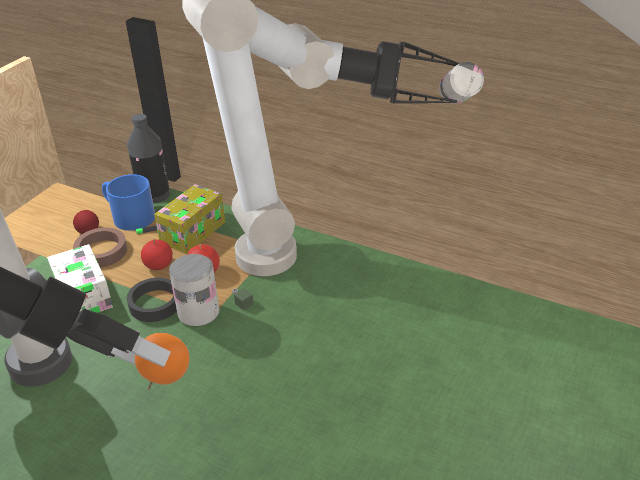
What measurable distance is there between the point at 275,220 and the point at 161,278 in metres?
0.239

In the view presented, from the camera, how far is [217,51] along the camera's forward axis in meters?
1.138

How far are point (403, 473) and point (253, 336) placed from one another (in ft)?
1.194

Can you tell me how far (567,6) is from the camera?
4.766m

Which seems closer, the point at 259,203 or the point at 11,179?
the point at 259,203

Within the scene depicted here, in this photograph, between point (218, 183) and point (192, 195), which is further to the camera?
point (218, 183)

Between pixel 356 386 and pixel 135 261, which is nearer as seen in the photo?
pixel 356 386

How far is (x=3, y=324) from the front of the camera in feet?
3.660

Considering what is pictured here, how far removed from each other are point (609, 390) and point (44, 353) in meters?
0.899

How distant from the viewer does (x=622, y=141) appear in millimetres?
3400

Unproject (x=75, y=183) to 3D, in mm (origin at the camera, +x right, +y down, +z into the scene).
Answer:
(-1070, -247, 3241)

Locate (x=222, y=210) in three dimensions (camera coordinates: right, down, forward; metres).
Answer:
(-0.200, -0.061, 1.521)

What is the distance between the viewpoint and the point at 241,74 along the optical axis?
1168 mm

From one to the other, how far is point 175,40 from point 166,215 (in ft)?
10.875

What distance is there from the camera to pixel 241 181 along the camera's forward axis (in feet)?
4.264

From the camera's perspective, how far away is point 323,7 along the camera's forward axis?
4870 millimetres

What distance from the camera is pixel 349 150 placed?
11.160 ft
